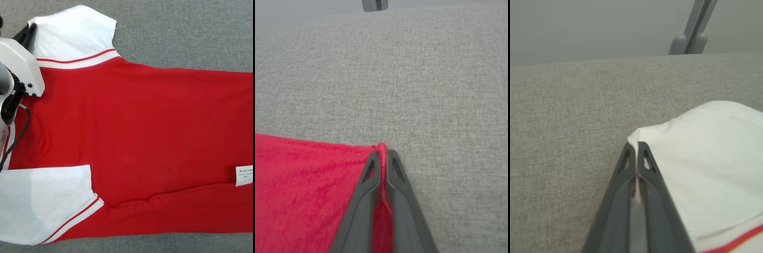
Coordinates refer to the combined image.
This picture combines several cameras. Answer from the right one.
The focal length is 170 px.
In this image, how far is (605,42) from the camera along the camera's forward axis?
0.45 m

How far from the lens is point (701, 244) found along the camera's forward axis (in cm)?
9.4

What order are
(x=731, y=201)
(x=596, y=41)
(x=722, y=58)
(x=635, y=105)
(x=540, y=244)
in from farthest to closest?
(x=596, y=41) → (x=722, y=58) → (x=635, y=105) → (x=731, y=201) → (x=540, y=244)

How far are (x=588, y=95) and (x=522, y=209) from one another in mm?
97

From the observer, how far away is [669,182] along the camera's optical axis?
0.367 ft

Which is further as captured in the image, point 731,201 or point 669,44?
point 669,44

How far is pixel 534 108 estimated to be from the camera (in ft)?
0.45

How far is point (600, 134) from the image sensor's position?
0.422 feet

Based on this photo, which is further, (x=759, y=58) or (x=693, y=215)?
(x=759, y=58)

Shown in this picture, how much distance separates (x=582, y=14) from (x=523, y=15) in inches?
4.63

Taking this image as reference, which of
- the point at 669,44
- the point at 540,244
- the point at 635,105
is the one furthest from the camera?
the point at 669,44

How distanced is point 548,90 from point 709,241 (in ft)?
0.54

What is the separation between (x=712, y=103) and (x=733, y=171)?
0.06 metres

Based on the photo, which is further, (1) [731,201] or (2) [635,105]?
(2) [635,105]

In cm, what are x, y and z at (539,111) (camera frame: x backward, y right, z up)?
(-13.6, -7.6, 1.2)

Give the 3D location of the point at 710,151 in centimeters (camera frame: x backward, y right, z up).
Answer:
(-12.6, 5.5, -1.9)

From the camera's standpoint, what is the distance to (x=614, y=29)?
0.43 m

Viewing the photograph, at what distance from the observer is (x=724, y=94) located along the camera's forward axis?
0.18m

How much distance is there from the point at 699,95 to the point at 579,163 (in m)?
0.13

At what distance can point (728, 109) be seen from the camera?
14.9 cm

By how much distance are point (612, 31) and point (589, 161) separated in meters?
0.41

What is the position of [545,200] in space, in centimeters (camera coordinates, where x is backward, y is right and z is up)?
(-9.7, -5.3, -4.3)

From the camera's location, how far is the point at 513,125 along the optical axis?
126 mm
